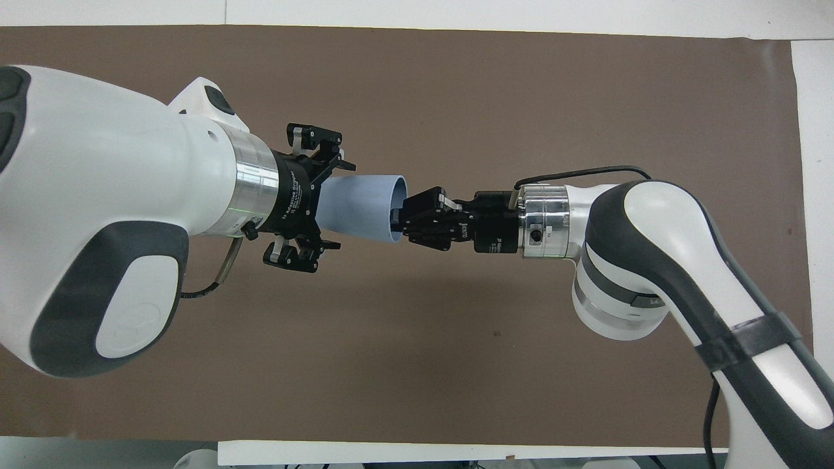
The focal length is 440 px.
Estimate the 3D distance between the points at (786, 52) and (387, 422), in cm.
106.5
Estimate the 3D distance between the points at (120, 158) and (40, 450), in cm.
194.4
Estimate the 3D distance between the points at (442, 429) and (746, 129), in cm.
83.1
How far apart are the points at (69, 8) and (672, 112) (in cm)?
122.6
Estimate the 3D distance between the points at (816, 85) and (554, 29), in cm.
52.8
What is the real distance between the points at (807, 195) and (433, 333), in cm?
76.7
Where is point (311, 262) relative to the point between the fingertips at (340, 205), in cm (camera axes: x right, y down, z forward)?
-2.1, 6.4, -5.5
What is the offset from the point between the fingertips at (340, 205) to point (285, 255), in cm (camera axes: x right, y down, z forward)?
-3.7, 5.5, -9.3
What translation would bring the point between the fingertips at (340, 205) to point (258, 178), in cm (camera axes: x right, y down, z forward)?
-2.8, -0.7, -19.1
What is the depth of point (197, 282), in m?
0.84
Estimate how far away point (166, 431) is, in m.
0.81
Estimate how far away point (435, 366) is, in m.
0.84
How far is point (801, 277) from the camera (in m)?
0.84
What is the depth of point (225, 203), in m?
0.31
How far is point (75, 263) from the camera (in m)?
0.23
